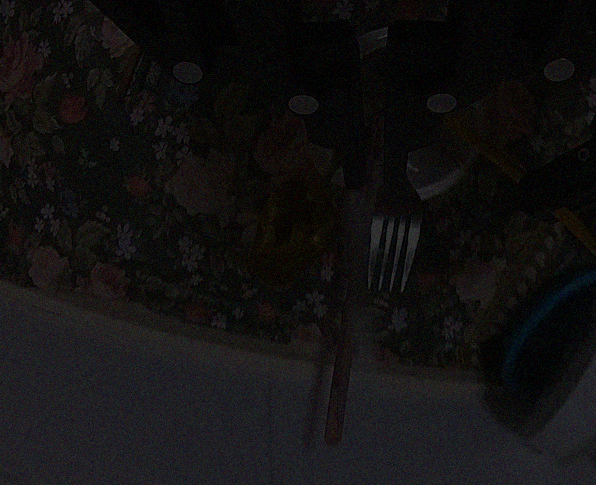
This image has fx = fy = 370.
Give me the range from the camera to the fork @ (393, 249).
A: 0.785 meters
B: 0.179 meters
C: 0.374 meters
B: 0.179 meters

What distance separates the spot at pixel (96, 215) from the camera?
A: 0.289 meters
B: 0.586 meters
A: 0.289 meters

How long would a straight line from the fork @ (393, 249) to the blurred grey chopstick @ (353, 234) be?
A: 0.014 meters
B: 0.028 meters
B: 0.028 meters

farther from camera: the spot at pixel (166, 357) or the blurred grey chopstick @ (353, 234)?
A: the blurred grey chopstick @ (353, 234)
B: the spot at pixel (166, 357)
B: the spot at pixel (166, 357)

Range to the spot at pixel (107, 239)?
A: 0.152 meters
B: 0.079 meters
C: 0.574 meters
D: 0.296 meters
D: 0.296 meters

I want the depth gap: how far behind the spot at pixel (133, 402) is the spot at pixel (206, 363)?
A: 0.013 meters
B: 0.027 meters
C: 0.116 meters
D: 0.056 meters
D: 0.056 meters

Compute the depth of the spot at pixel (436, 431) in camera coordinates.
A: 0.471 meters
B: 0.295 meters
B: 0.295 meters

